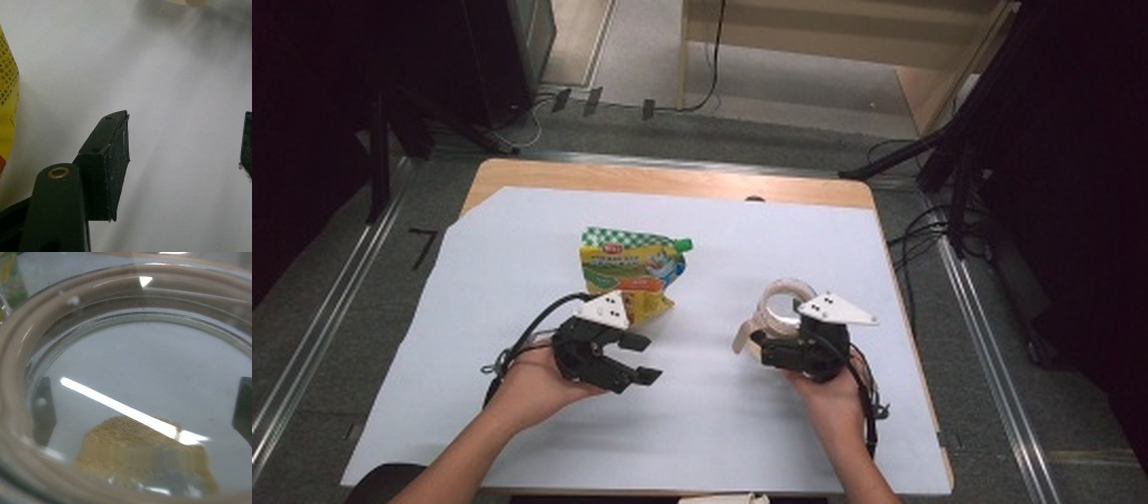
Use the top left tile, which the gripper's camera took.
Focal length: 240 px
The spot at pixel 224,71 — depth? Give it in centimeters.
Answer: The spot at pixel 224,71 sits about 21.9cm away.
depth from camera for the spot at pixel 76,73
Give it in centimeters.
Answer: 20.1cm or so.
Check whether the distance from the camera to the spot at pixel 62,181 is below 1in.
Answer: No.
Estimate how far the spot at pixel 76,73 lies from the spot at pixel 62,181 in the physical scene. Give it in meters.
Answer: Somewhere around 0.145m.
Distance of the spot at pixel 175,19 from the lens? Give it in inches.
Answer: The camera is 9.6in from the spot at pixel 175,19.
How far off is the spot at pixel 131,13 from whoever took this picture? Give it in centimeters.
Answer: Estimated at 24.0cm.
